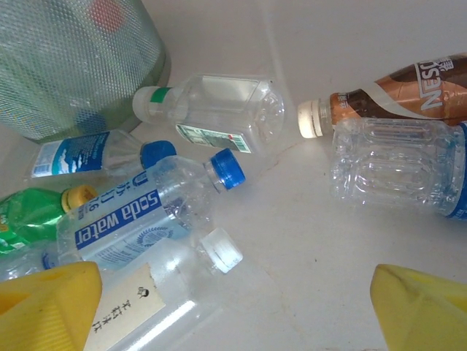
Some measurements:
Query: If crop_x is updated from the blue-capped bottle located at x=164, y=202's center x to the brown bottle located at x=428, y=89's center x, does the crop move toward the right or left?
Result: Right.
Query: Which is nearer the left edge of the frame, the brown bottle located at x=428, y=89 or the white bottle located at x=232, y=112?
Result: The white bottle.
Query: Calling sorted(objects, key=lambda o: o.y) on pixel coordinates with y pointing down, which is last, the blue-capped bottle located at x=164, y=202 or the white bottle located at x=232, y=112?
Result: The blue-capped bottle.
